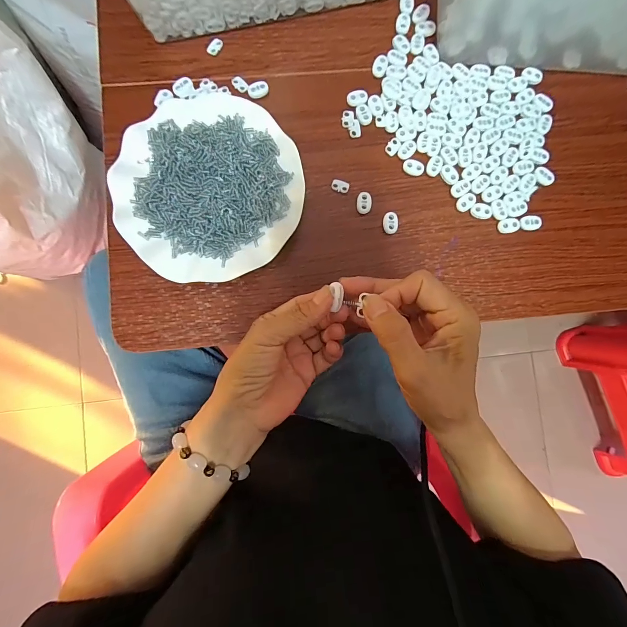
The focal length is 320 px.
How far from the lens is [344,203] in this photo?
0.34 metres

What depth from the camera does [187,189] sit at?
323 mm

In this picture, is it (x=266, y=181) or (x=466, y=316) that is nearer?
(x=466, y=316)

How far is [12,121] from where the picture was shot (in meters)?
0.54

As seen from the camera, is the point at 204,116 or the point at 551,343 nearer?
the point at 204,116

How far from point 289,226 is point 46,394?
885mm

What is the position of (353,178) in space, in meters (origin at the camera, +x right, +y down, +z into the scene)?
(0.044, -0.146, 0.347)

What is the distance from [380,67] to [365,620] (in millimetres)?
530

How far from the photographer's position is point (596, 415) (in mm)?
846

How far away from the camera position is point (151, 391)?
418 mm

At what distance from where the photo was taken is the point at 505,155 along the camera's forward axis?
13.62 inches

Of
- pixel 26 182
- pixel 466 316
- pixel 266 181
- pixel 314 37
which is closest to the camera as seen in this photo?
pixel 466 316

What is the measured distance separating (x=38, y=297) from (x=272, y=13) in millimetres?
894

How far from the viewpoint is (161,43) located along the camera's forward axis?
0.35 metres

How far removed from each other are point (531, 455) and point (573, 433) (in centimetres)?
12.6

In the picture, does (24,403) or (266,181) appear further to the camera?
(24,403)

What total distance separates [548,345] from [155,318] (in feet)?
3.16

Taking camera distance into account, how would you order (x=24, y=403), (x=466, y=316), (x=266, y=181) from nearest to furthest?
(x=466, y=316) < (x=266, y=181) < (x=24, y=403)

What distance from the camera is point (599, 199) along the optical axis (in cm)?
34.6

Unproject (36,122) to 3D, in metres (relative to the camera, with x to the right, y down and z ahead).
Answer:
(-0.480, -0.332, 0.556)

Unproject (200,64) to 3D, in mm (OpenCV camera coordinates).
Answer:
(-124, -273, 351)

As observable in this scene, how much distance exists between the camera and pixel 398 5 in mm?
358

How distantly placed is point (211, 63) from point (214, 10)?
44 millimetres
